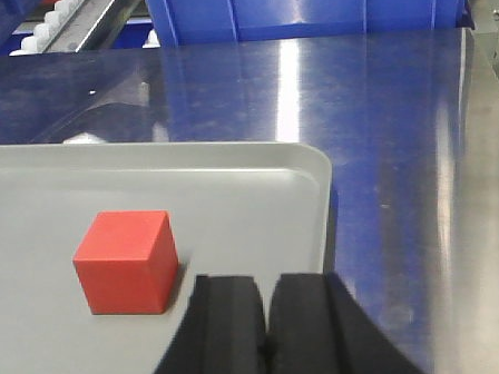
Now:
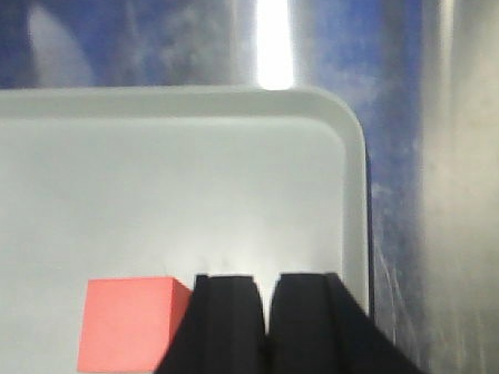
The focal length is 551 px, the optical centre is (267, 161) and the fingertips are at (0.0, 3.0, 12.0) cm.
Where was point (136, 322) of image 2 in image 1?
[130, 235]
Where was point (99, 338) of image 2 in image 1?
[98, 242]
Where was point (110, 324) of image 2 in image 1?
[111, 235]
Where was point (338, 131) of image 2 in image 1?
[316, 177]
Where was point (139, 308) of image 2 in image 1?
[137, 229]
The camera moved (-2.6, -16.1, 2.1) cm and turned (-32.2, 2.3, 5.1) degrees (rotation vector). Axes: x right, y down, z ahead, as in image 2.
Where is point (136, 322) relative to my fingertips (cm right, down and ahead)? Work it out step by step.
In image 1: (130, 235)
Lens distortion: small
Without the rotation = (130, 235) rotated by (32.2, -2.3, -5.1) degrees = (86, -76)
Shift in y = -76 - 322 = -398 px
Pixels from centre = -76 - 161 = -237 px
Depth = (focal length * move down - pixels from centre * move ahead) / shift = (551 * (-16.1) - (-237) * 2.1) / (-398) = (-8871.1 - (-497.7)) / (-398) = -8373.4 / (-398) = 21.0 cm
Right of the camera = (x - centre x) * depth / focal length = (136 - 267) * 21.0 / 551 = -5.0 cm
Down from the camera = (y - centre y) * depth / focal length = (322 - 161) * 21.0 / 551 = 6.1 cm
Offset = (right, down, depth) - fingertips = (-5.0, 6.1, 21.0) - (0.0, 3.0, 12.0) = (-5.0, 3.1, 9.0) cm
Would the fingertips close on that exact spot? no
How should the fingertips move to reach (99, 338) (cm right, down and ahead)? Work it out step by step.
In image 1: (98, 242)
Lens distortion: small
Without the rotation = (98, 242) rotated by (32.2, -2.3, -5.1) degrees = (53, -65)
Shift in y = -65 - 338 = -403 px
Pixels from centre = -65 - 161 = -226 px
Depth = (focal length * move down - pixels from centre * move ahead) / shift = (551 * (-16.1) - (-226) * 2.1) / (-403) = (-8871.1 - (-474.6)) / (-403) = -8396.5 / (-403) = 20.8 cm
Right of the camera = (x - centre x) * depth / focal length = (99 - 267) * 20.8 / 551 = -6.3 cm
Down from the camera = (y - centre y) * depth / focal length = (338 - 161) * 20.8 / 551 = 6.7 cm
Offset = (right, down, depth) - fingertips = (-6.3, 6.7, 20.8) - (0.0, 3.0, 12.0) = (-6.3, 3.7, 8.8) cm
Would the fingertips close on that exact spot? no
